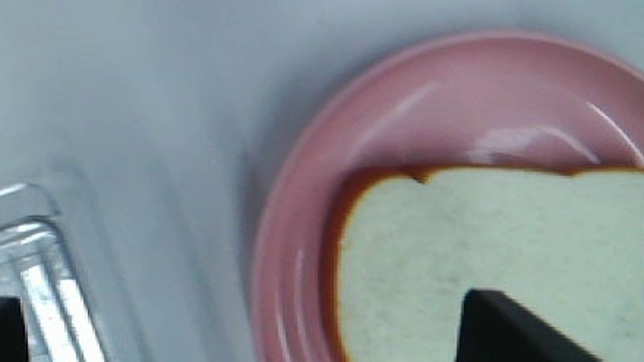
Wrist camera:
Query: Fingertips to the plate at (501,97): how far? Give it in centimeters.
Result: 21.8 cm
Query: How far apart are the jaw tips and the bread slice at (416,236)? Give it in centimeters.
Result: 17.4 cm
